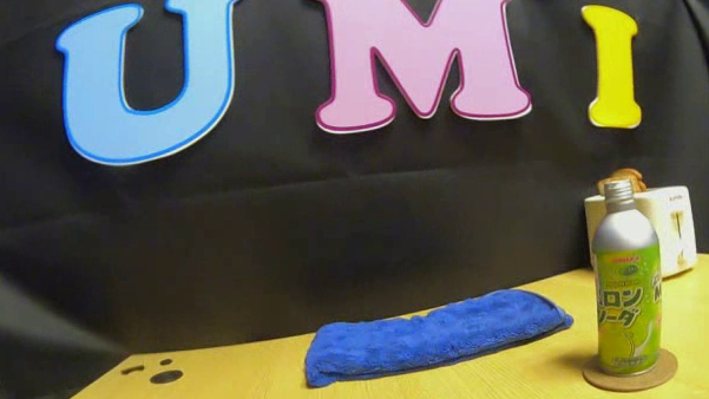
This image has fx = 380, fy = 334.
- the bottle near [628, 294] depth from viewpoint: 23 centimeters
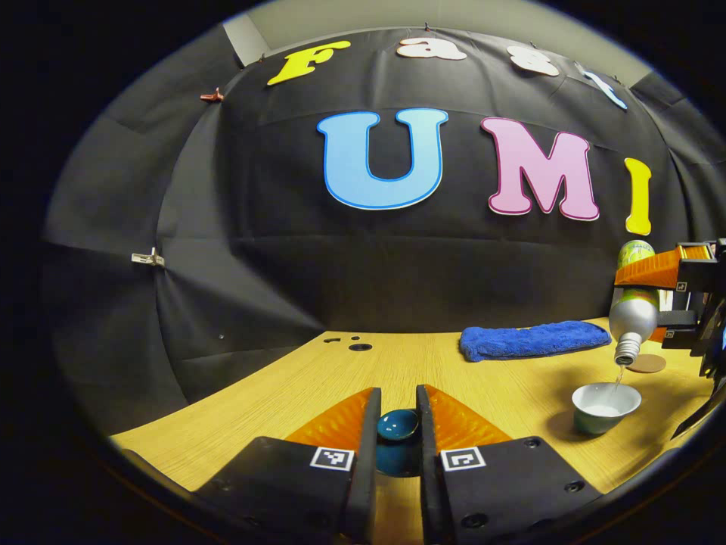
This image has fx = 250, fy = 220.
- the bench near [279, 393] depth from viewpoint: 29 centimeters
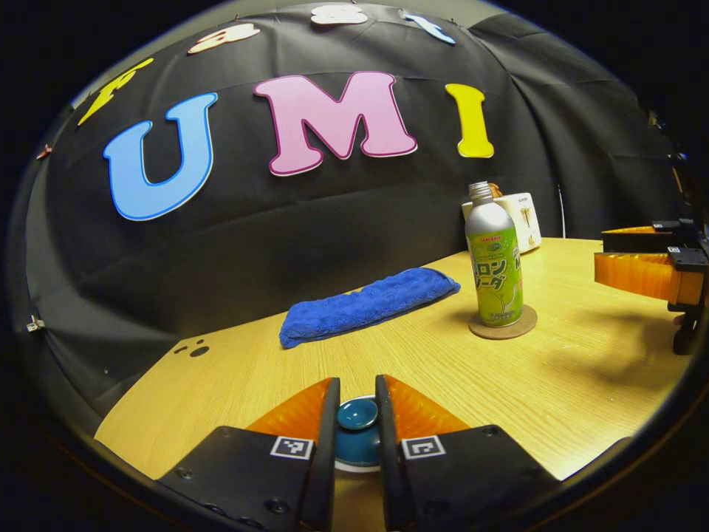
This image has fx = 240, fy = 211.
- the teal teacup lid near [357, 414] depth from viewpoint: 10 centimeters
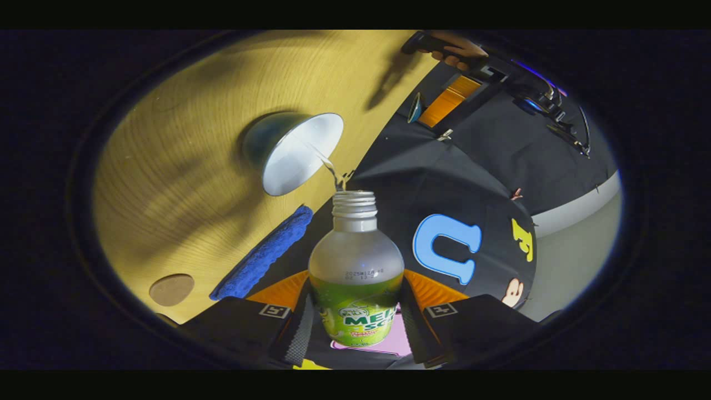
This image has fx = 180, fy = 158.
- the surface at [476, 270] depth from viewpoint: 50 centimeters
